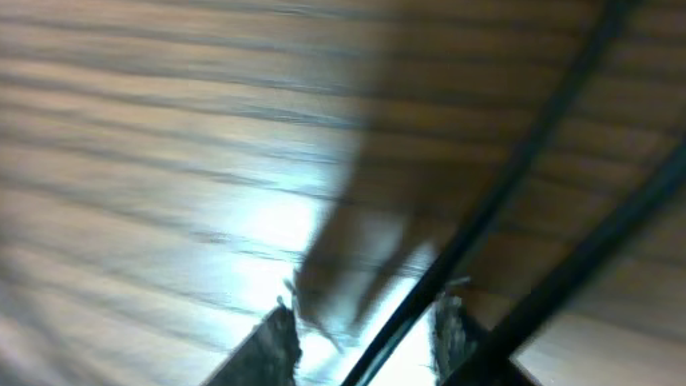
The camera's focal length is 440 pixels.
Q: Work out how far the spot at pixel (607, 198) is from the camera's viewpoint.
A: approximately 0.079 m
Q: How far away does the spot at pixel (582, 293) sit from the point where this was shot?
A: approximately 0.087 m
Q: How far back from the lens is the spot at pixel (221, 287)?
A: approximately 0.108 m
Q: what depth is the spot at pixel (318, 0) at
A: approximately 0.079 m
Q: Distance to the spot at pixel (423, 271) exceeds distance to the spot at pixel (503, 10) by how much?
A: approximately 0.020 m
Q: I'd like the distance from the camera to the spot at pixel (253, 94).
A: approximately 0.089 m
